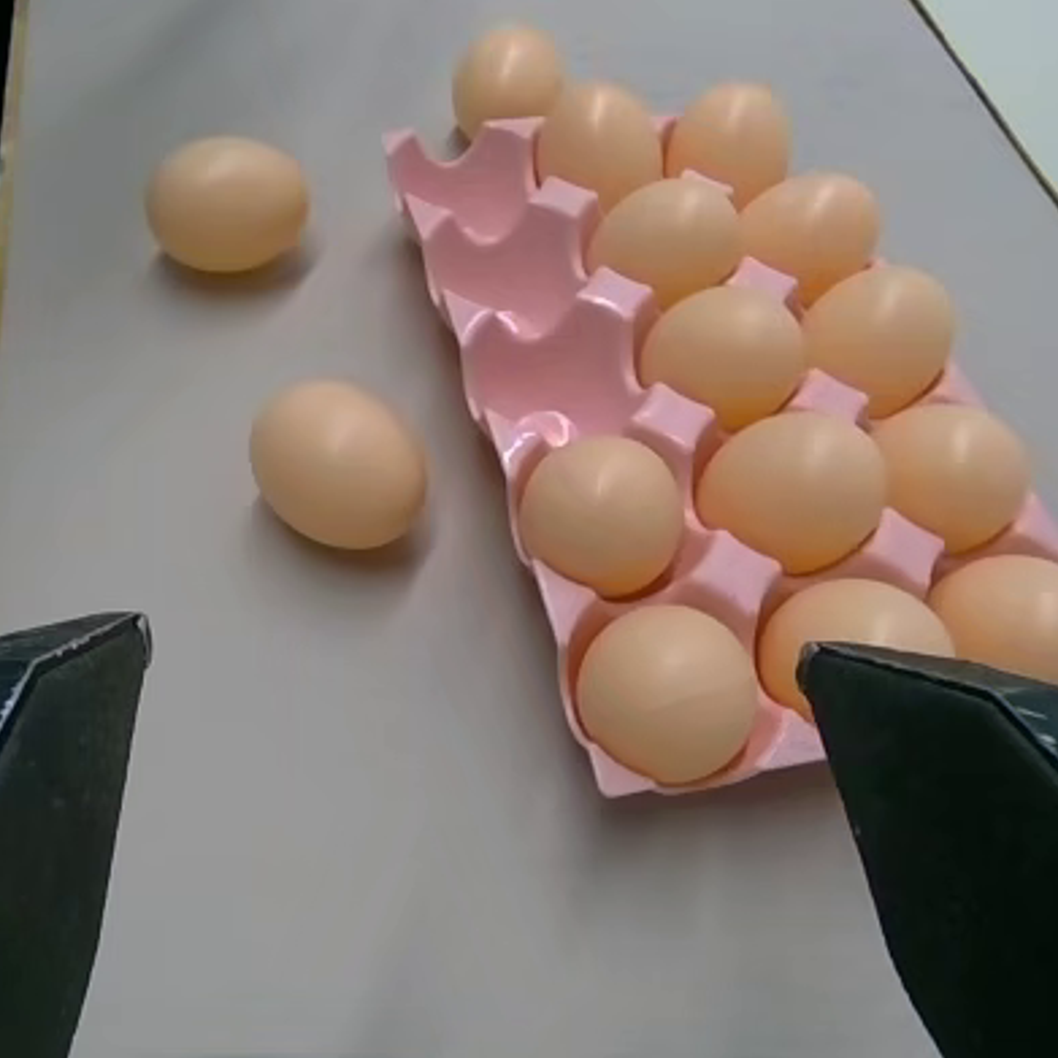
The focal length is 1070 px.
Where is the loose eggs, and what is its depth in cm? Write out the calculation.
Pixel: (336, 466)
Edges: (253, 465), (426, 465)
Size in pixels = 426 - 253 = 173 px
Actual size: about 4.3 cm
Depth = focal length * actual size / size in pixels = 1070 * 4.3 / 173 = 26.6 cm
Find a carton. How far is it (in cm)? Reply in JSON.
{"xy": [507, 266], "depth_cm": 32.4}
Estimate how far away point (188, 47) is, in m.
0.415
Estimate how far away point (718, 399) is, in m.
0.275
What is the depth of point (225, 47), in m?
0.417
